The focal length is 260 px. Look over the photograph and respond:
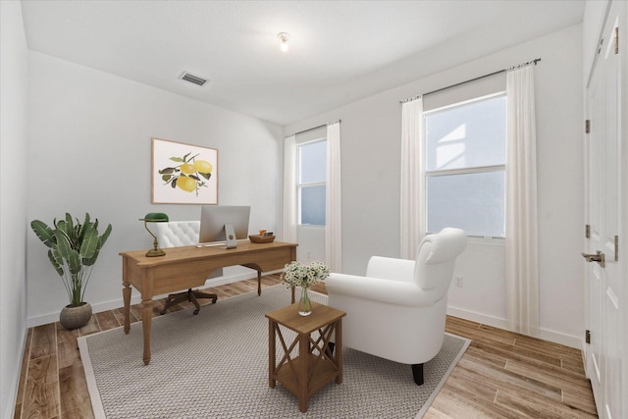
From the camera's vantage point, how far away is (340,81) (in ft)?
11.0

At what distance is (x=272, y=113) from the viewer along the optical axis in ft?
14.8

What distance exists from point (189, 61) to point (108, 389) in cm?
304

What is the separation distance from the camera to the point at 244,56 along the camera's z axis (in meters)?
2.79

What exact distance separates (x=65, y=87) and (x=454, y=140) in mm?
4356

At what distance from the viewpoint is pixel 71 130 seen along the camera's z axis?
289 centimetres

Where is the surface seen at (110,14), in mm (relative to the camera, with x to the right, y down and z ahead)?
(-1679, -1610, 2174)

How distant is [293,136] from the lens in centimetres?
491

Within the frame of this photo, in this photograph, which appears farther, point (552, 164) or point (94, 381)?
point (552, 164)

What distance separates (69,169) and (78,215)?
51cm

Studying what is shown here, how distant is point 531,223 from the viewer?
2457 millimetres

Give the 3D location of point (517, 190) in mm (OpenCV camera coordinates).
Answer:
(1948, -178, 2521)

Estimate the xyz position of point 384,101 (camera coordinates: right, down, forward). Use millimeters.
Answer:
(967, -1488, 3635)

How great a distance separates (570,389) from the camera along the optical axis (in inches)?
68.6

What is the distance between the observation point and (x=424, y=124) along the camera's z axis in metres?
3.29

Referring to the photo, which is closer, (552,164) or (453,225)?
(552,164)

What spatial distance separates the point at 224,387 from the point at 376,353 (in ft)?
3.43

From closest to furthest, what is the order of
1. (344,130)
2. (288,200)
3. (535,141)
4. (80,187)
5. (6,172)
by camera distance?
1. (6,172)
2. (535,141)
3. (80,187)
4. (344,130)
5. (288,200)

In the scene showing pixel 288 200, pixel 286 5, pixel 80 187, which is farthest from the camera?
pixel 288 200

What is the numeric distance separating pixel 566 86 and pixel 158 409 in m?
3.97

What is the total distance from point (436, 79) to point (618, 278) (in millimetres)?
2735

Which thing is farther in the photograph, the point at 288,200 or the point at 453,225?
the point at 288,200

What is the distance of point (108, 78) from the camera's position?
3125 millimetres
